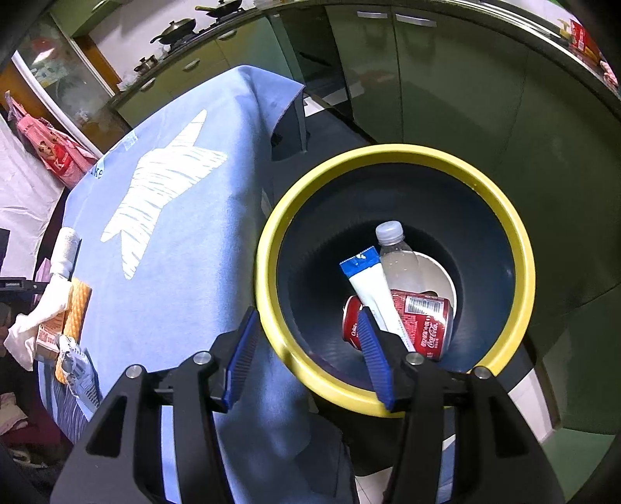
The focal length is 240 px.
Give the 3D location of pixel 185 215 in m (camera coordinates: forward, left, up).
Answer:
(0.191, 0.107, 0.036)

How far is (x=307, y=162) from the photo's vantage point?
1.210 metres

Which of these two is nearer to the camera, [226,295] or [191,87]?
[226,295]

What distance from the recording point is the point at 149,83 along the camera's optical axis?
3.571 ft

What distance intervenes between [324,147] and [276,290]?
3.974ft

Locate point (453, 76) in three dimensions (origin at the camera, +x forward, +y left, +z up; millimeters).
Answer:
(374, -361, 439)

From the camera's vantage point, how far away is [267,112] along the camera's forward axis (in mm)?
349

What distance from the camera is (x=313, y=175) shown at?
224 mm

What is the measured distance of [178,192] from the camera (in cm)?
21.1

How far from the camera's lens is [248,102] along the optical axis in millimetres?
263

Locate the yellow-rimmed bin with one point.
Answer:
(520, 240)

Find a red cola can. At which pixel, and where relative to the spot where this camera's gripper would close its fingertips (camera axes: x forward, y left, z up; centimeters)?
(422,321), offset (7.5, -11.1, -2.7)

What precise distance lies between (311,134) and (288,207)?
4.220 feet

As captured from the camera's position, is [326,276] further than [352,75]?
No

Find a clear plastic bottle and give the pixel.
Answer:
(399, 259)

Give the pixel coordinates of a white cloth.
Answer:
[58, 302]

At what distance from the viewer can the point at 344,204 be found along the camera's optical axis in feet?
0.839

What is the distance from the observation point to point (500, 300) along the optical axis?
0.159 m

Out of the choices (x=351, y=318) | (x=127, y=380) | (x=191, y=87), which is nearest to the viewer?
(x=127, y=380)

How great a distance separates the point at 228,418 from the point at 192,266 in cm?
11.0

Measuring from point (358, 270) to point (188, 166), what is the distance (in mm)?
213
